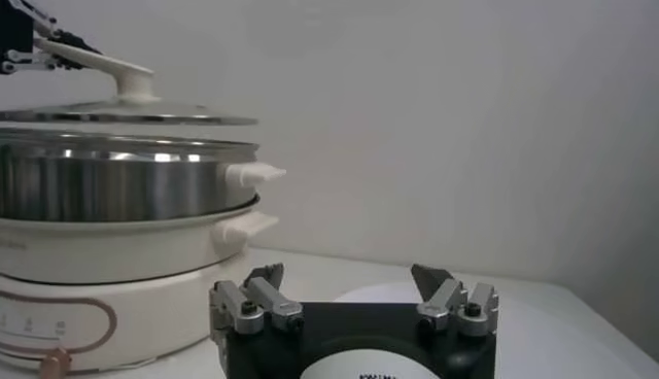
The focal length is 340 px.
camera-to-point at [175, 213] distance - 327 mm.
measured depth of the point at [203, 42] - 693 mm.
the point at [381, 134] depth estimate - 643 mm.
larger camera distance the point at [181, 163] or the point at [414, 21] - The point at [414, 21].
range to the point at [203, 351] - 359 mm.
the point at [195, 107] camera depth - 717 mm.
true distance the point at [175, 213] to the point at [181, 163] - 49 mm.
